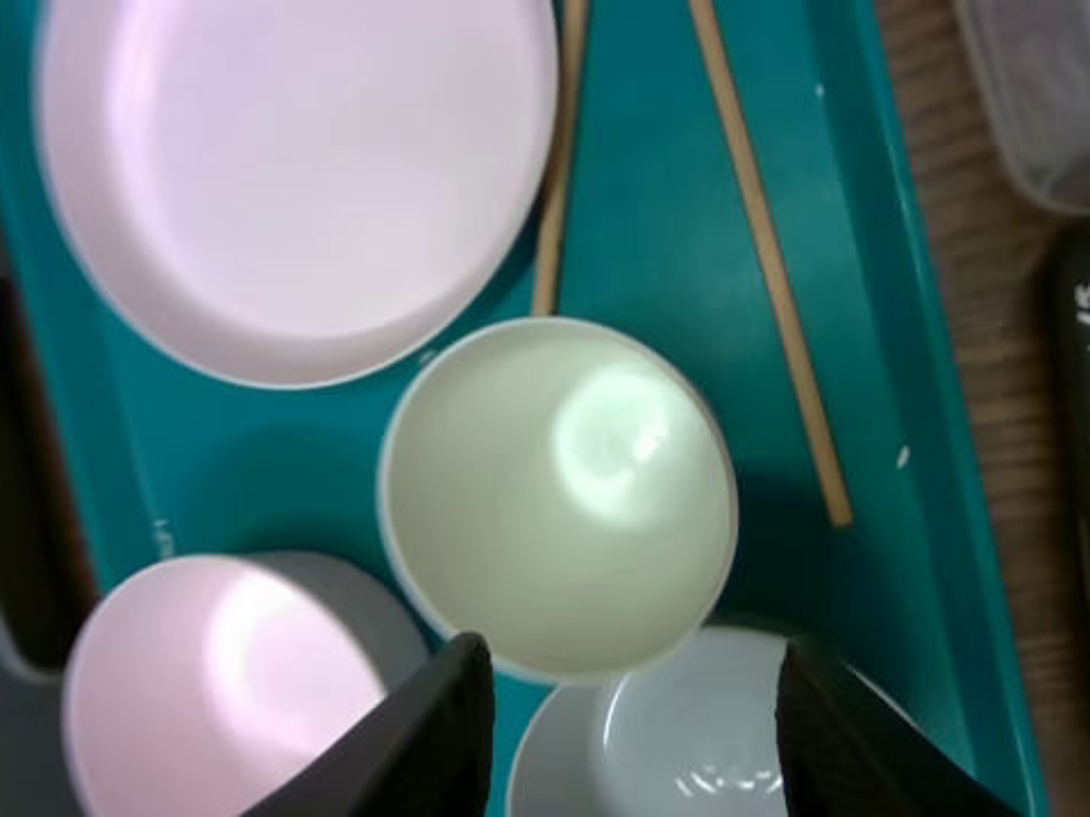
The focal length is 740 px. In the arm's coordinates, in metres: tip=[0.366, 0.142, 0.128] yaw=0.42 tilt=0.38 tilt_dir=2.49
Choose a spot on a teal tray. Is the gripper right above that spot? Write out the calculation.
Teal tray: pixel (216, 466)
Where the gripper would land: (714, 483)
Offset right in the picture: about -0.184 m
Offset up in the picture: about -0.004 m
Picture right, in the arm's axes = (cos(yaw), sin(yaw)) = (cos(0.42), sin(0.42)) = (0.913, 0.408)
Picture up, in the arm's axes = (-sin(yaw), cos(yaw)) = (-0.408, 0.913)
Move = offset right * picture right + offset up * picture up = -0.184 * (0.913, 0.408) + (-0.004) * (-0.408, 0.913) = (-0.166, -0.079) m
New position = tip + move = (0.366, 0.142) + (-0.166, -0.079) = (0.200, 0.063) m
Length of the move = sqrt((-0.166)^2 + (-0.079)^2) = 0.184 m
Lined up (within 0.02 m)? 0.184 >= 0.02, so no
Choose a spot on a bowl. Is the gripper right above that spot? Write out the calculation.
Bowl: pixel (559, 498)
Where the gripper would land: (714, 483)
Offset right in the picture: about -0.046 m
Offset up in the picture: about -0.006 m
Picture right, in the arm's axes = (cos(yaw), sin(yaw)) = (cos(0.42), sin(0.42)) = (0.913, 0.408)
Picture up, in the arm's axes = (-sin(yaw), cos(yaw)) = (-0.408, 0.913)
Move = offset right * picture right + offset up * picture up = -0.046 * (0.913, 0.408) + (-0.006) * (-0.408, 0.913) = (-0.040, -0.024) m
New position = tip + move = (0.366, 0.142) + (-0.040, -0.024) = (0.326, 0.118) m
Length of the move = sqrt((-0.040)^2 + (-0.024)^2) = 0.047 m
Lined up (within 0.02 m)? 0.047 >= 0.02, so no
